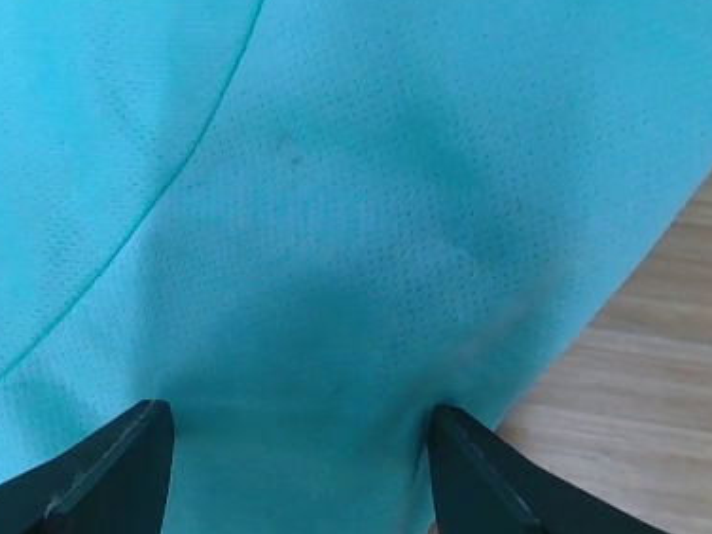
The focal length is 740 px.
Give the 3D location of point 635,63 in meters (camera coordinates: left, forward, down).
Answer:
(-0.051, 0.143, -0.037)

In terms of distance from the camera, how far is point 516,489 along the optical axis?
0.100 metres

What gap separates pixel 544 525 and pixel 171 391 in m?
0.087

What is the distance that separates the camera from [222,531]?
14.9cm

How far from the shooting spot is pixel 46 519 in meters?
0.083

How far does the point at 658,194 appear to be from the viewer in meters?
0.146

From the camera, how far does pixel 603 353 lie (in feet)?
0.495

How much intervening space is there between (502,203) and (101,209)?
0.080 m

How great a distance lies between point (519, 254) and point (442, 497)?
0.048 m

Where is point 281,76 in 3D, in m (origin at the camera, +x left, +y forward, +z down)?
(0.015, 0.146, -0.036)

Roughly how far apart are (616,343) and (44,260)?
0.118 m

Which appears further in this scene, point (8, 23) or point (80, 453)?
point (8, 23)

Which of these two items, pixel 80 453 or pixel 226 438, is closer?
pixel 80 453

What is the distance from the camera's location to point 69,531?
3.33 inches

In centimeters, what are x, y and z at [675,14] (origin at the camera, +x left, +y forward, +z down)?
(-5.7, 14.2, -4.5)

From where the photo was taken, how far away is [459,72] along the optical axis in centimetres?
14.3

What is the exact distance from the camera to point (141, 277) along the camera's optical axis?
15.0 centimetres

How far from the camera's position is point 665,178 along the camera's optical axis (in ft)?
0.478

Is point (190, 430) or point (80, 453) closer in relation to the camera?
point (80, 453)

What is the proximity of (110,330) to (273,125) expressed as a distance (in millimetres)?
54

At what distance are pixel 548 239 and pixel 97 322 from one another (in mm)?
92
